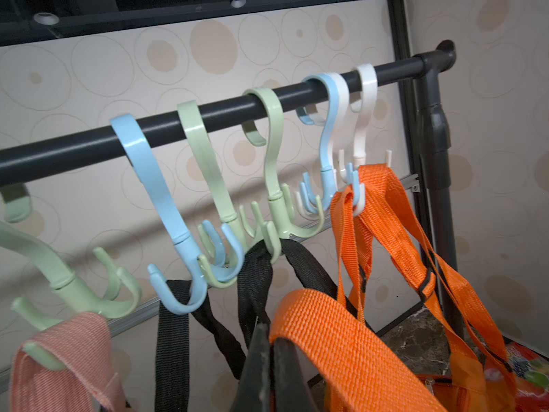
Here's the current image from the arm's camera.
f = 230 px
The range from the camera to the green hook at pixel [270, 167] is 20 centimeters.
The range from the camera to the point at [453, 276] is 29 centimeters.
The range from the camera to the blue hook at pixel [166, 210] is 16 centimeters.
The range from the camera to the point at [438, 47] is 27 centimeters.
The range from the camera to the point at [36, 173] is 13 centimeters.
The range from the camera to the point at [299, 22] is 58 centimeters.
